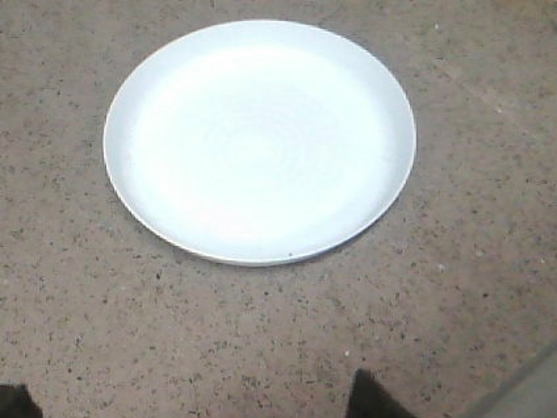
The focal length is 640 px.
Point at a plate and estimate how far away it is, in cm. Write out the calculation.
Pixel: (260, 137)
Opposite edges: (104, 142), (414, 142)
Apparent span = 414 − 104 = 310 px
Actual span ≈ 18.2 cm
Depth = focal length × actual span ÷ apparent span = 640 × 18.2 ÷ 310 = 37.6 cm
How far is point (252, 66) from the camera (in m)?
0.429
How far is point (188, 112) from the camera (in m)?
0.415
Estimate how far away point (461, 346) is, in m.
0.334
